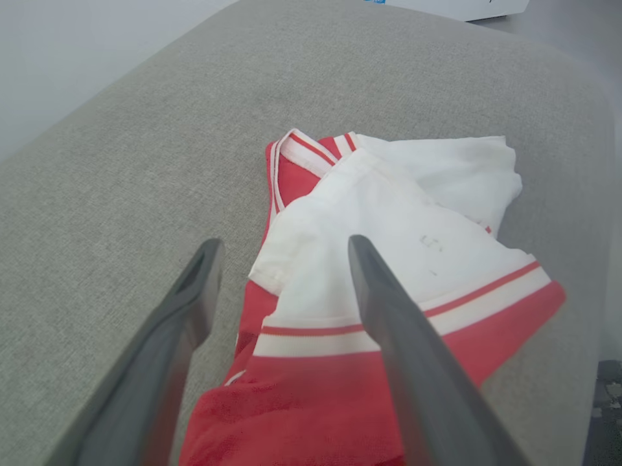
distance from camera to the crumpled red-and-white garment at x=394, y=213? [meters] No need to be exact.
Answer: approx. 0.20 m
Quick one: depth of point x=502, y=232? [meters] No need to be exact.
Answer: approx. 0.22 m
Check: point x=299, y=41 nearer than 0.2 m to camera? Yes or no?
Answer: no
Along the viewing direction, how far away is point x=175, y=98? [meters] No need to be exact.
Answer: approx. 0.30 m
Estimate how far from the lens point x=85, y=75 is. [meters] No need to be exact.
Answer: approx. 0.45 m
